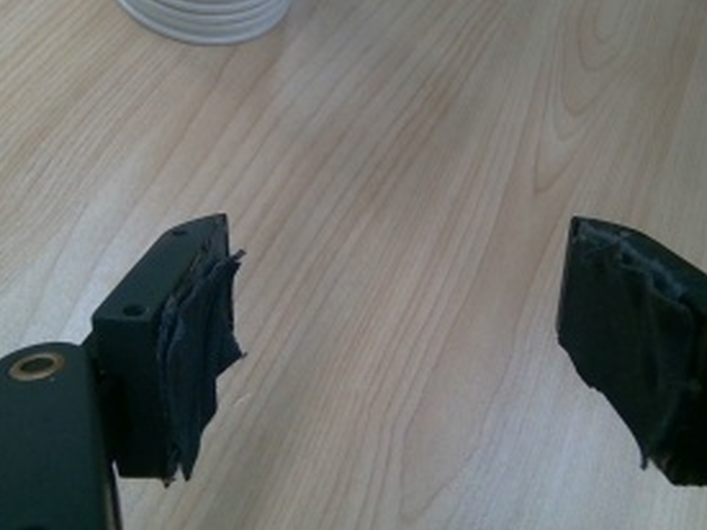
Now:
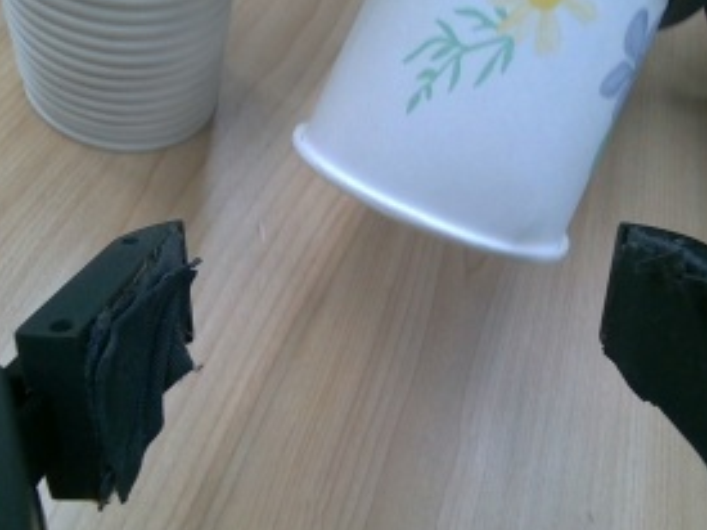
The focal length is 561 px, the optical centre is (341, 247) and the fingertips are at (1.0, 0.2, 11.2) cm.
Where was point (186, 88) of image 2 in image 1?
out of view
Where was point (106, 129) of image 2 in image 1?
[182, 23]
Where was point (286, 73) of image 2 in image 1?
out of view
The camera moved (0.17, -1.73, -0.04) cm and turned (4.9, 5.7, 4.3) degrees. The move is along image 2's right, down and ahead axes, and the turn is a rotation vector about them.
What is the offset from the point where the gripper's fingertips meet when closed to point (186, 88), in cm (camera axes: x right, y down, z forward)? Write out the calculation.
Match in image 1: out of view, so can't triangulate
Depth by eye: about 19.2 cm
Right of the camera = (x - centre x) * depth / focal length = (186 - 341) * 19.2 / 561 = -5.3 cm
Down from the camera = (y - centre y) * depth / focal length = (88 - 247) * 19.2 / 561 = -5.4 cm
Offset = (right, down, depth) - fingertips = (-5.3, -5.4, 19.2) - (1.0, 0.2, 11.2) = (-6.3, -5.6, 8.0) cm
Would the fingertips close on that exact spot? no
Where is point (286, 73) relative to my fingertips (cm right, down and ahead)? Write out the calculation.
Match in image 1: out of view, so can't triangulate
Depth by eye: about 24.7 cm
Right of the camera = (x - centre x) * depth / focal length = (286 - 341) * 24.7 / 561 = -2.4 cm
Down from the camera = (y - centre y) * depth / focal length = (73 - 247) * 24.7 / 561 = -7.7 cm
Offset = (right, down, depth) - fingertips = (-2.4, -7.7, 24.7) - (1.0, 0.2, 11.2) = (-3.4, -7.9, 13.5) cm
Would the fingertips close on that exact spot? no
